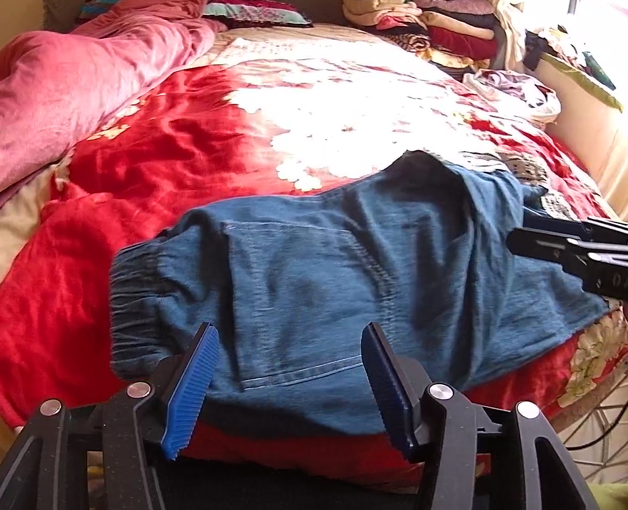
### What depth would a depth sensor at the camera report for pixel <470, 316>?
21.1cm

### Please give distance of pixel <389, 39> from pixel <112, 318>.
187.4cm

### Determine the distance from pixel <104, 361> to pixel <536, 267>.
37.4cm

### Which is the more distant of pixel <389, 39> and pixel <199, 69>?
pixel <389, 39>

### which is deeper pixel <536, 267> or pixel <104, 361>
pixel <536, 267>

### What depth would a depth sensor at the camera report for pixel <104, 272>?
21.0cm

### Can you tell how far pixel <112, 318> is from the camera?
15.1cm

